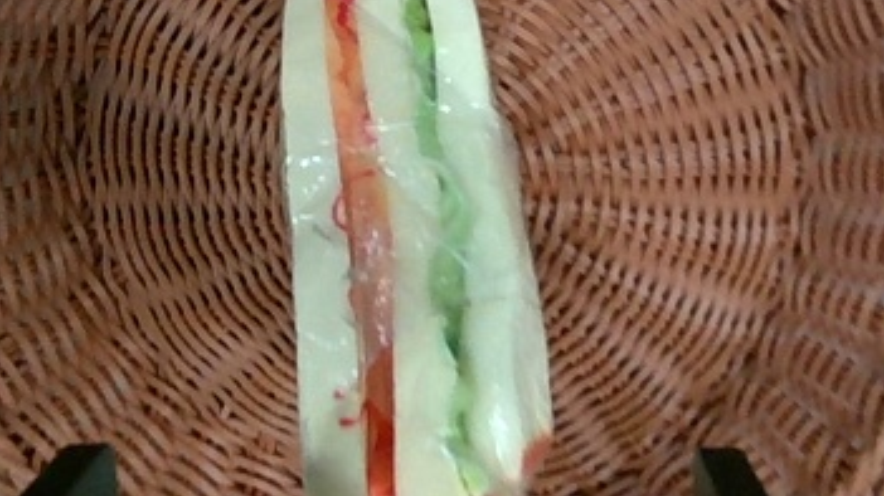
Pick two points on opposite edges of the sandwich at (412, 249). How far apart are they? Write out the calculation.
True size ≈ 5.1 cm
Edge pixels: (292, 257), (528, 243)
Size in pixels = √((528 - 292)² + (257 - 243)²) = 236 px
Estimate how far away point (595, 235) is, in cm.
28.3
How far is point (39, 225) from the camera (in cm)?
28.9
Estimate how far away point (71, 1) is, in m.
0.281
